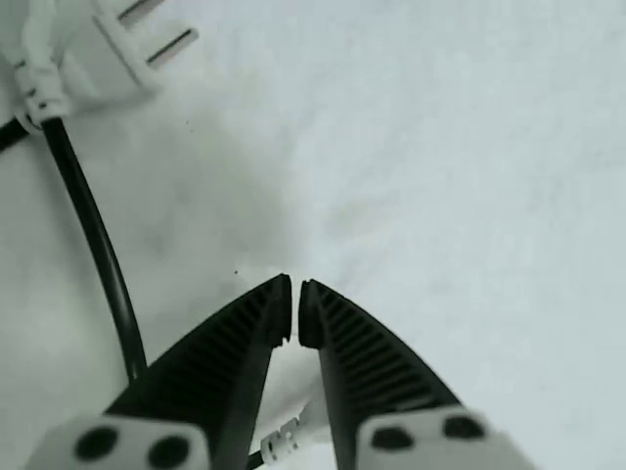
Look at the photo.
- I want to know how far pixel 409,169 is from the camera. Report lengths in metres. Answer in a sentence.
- Measured from the camera, pixel 409,169 is 0.139 m away.
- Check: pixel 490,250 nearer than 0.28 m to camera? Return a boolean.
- true
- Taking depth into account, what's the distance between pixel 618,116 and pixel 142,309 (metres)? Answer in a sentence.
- The actual distance between pixel 618,116 and pixel 142,309 is close to 0.164 m.
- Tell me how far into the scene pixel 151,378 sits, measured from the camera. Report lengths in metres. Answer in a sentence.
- The estimated depth of pixel 151,378 from the camera is 0.089 m.
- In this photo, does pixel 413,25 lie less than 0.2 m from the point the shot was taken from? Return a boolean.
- true
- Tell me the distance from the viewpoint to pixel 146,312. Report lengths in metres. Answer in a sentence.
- Along the camera's viewing axis, pixel 146,312 is 0.137 m out.
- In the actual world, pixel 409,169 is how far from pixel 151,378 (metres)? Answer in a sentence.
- The actual distance between pixel 409,169 and pixel 151,378 is close to 0.094 m.
